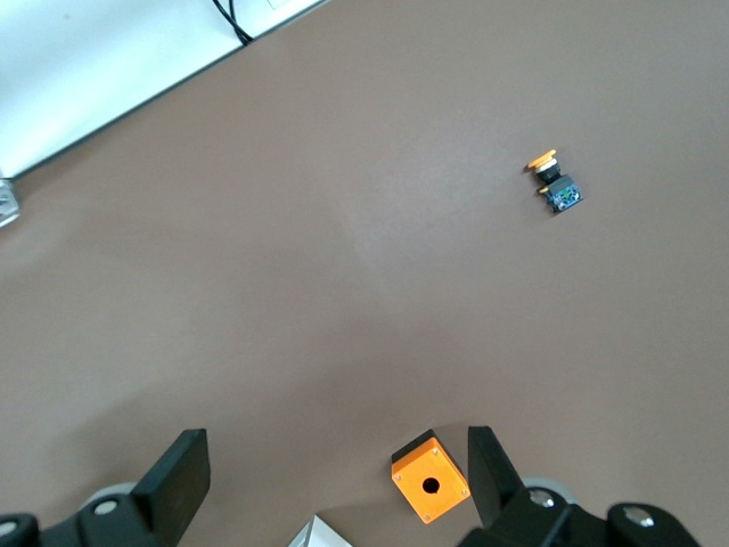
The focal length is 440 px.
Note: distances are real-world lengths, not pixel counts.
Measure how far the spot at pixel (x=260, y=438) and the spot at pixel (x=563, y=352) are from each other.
About 44.3cm.
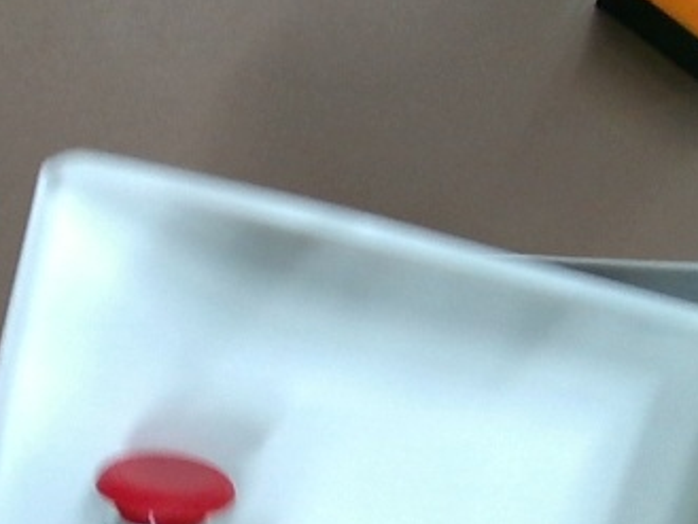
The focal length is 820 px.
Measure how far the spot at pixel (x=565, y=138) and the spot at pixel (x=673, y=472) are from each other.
About 19.3cm.
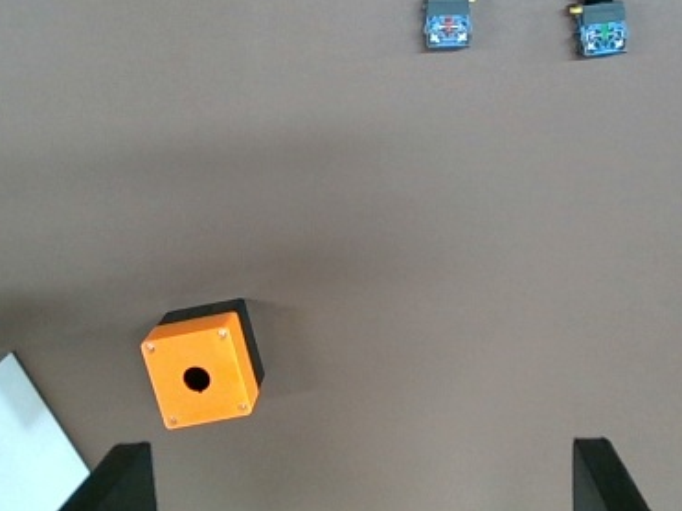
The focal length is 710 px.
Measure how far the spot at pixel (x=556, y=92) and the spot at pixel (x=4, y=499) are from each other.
About 52.7cm.
